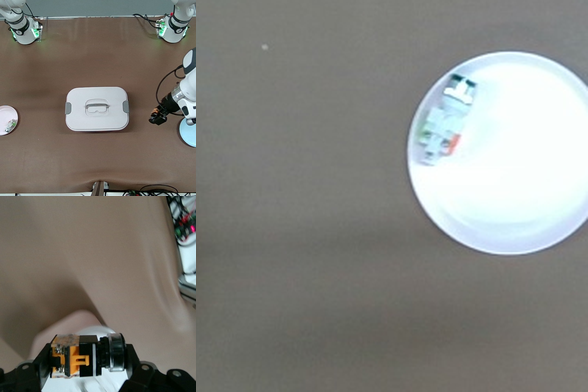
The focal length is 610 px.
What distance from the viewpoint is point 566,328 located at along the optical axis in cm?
56.5

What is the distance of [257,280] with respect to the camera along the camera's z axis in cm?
62.8

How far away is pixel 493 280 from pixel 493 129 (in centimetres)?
14.4

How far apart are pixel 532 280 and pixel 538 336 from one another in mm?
57

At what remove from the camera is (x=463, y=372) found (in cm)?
59.1

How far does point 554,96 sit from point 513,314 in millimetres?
211

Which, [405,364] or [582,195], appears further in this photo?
[405,364]

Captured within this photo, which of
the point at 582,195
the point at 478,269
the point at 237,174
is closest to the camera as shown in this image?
the point at 582,195

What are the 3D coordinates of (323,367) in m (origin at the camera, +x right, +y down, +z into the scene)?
(-0.068, 0.175, 0.622)

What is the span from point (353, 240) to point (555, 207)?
0.198 m

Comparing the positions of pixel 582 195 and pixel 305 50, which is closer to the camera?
pixel 582 195

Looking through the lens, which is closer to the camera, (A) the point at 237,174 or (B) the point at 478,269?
(B) the point at 478,269

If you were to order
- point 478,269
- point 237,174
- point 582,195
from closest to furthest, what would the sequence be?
point 582,195 → point 478,269 → point 237,174

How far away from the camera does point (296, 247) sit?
61.6cm

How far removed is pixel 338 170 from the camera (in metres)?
0.601

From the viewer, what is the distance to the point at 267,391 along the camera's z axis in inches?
25.05

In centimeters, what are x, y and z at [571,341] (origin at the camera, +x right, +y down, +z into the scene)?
(17.4, 14.1, 56.5)

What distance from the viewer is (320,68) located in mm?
597

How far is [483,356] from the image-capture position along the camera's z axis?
585 mm

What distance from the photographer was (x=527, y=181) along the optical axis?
0.561 metres

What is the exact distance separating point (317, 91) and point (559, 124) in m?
0.229

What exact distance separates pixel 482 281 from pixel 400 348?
10.8 centimetres

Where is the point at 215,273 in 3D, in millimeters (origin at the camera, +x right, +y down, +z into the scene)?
(-174, 79, 637)
